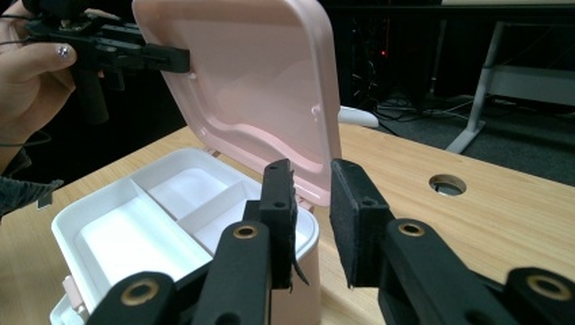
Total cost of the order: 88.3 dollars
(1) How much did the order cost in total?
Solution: The order cost 88.3 dollars in total.
(2) Tell me if the lid @ [251, 81] is beyond 6.3 inches from the camera. Format: JSON
Solution: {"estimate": true}
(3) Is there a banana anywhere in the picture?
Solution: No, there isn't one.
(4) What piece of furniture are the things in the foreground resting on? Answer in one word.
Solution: Table
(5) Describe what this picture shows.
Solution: A hand-held gripper holds open the pink lid of a storage box with a white compartment tray inside, while the black jaws of another gripper are in the foreground.
